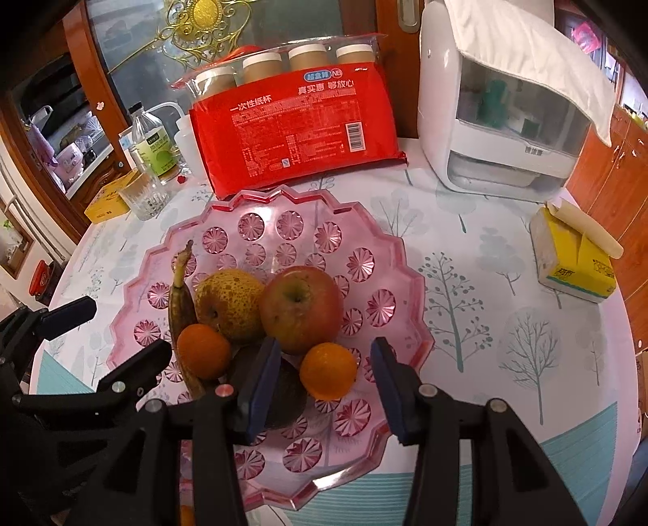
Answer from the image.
If the brown banana were pushed directly away from the large orange at <327, 371>, would it move to the right or left in the image?
left
Suppose the dark avocado is centered in the frame; which way should the camera turn to center the brown banana instead, right or left?
left
